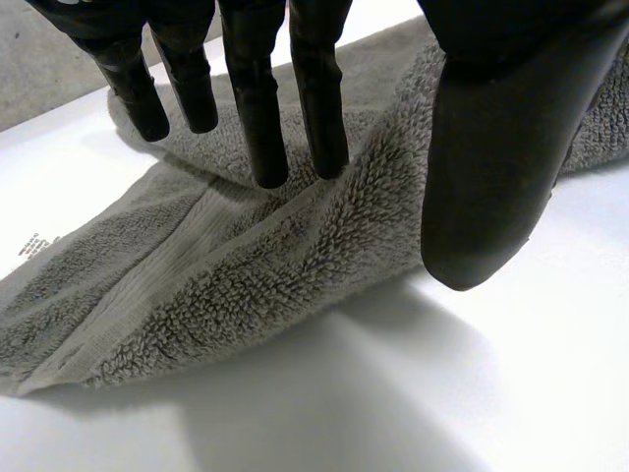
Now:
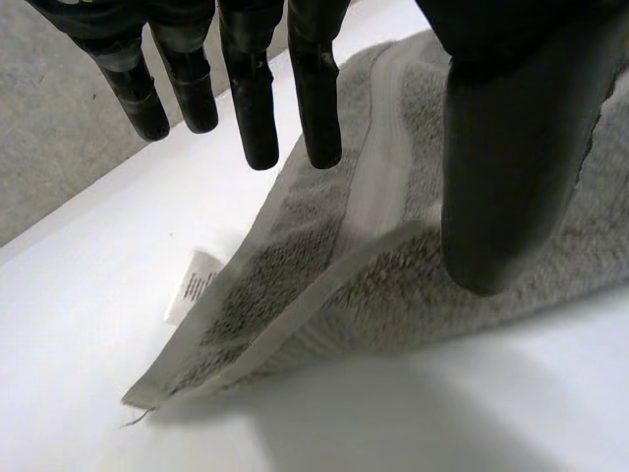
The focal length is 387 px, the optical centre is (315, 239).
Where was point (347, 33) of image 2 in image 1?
hidden
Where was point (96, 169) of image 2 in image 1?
[13, 115]
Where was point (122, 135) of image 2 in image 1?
[48, 82]
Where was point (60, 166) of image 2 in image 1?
out of view
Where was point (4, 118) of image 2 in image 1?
out of view
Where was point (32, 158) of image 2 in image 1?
out of view
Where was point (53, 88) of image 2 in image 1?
out of view
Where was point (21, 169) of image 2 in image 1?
out of view
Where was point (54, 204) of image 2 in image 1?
out of view
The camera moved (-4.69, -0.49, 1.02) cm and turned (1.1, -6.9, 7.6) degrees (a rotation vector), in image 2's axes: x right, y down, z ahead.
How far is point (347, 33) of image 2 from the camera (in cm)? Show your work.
Same point in image 1: hidden, so can't triangulate
Depth ≈ 59.3 cm
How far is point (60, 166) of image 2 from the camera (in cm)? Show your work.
Same point in image 1: out of view, so can't triangulate
Depth ≈ 58.7 cm
